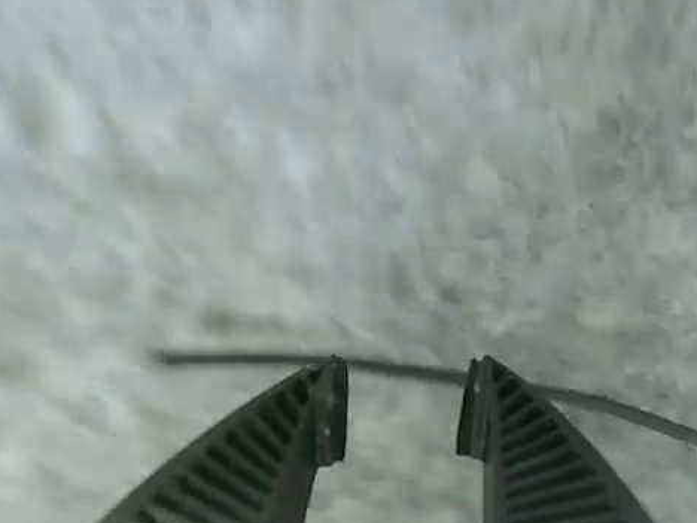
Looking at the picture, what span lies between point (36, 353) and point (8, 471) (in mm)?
27

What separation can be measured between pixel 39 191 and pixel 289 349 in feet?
0.207

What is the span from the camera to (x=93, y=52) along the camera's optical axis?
14.6 centimetres

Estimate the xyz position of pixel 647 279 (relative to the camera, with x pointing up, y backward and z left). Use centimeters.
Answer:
(-0.5, -16.6, -7.6)

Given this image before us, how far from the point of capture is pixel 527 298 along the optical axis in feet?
0.534

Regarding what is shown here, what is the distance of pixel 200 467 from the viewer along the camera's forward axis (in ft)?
0.330

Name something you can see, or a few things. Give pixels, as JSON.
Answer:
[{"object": "black cord", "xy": [244, 359]}]

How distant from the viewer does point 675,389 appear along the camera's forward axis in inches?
6.67

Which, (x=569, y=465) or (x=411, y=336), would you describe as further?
(x=411, y=336)

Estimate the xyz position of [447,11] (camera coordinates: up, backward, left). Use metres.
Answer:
(0.057, -0.154, -0.023)

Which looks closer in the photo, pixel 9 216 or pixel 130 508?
pixel 130 508

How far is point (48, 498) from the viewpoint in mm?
154

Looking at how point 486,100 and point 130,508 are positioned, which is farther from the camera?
point 486,100

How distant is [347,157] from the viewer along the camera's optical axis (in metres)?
0.154

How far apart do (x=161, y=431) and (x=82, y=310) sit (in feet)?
0.106

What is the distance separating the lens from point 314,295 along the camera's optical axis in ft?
0.513

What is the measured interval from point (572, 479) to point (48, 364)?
0.112 meters

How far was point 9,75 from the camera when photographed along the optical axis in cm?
14.5
